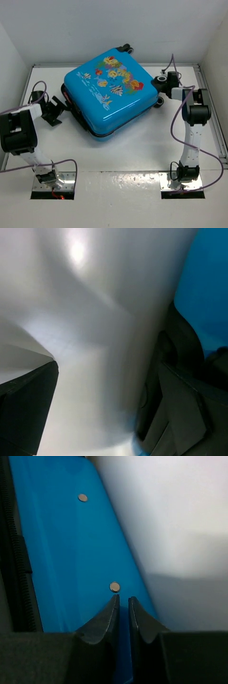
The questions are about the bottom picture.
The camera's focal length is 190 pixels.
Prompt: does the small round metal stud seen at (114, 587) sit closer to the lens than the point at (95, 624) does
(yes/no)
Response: No.

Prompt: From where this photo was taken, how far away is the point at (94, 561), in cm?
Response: About 14.9 cm.

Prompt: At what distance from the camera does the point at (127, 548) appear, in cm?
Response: It's 17.2 cm away.

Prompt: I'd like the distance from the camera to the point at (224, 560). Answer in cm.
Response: The depth is 10.5 cm.

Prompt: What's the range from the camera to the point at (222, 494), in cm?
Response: 10.0 cm.

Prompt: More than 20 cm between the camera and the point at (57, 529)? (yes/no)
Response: No.

